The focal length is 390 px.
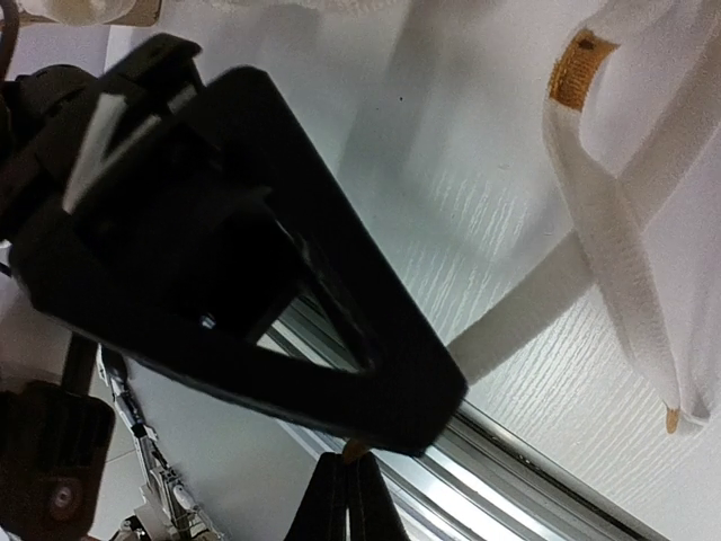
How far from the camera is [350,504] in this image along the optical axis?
70 millimetres

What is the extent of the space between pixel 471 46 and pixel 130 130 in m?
0.140

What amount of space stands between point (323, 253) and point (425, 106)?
128mm

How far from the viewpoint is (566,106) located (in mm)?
124

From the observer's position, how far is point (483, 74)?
142mm

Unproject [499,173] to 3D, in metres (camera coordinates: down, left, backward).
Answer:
(-0.041, -0.061, -0.150)

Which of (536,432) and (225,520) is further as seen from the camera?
(225,520)

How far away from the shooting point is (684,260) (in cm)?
10.7

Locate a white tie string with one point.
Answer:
(530, 316)

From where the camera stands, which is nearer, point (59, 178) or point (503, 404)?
point (59, 178)

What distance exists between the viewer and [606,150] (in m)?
0.118

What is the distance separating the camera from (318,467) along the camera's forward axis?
3.25 inches

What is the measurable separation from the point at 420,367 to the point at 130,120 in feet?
0.243

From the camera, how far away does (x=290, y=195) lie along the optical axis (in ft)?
0.215

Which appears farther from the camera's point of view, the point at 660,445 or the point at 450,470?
the point at 450,470

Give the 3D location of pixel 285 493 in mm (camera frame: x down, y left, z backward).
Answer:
(209, 63, -321)

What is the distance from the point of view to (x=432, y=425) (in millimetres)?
60

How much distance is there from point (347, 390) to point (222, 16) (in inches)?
11.92
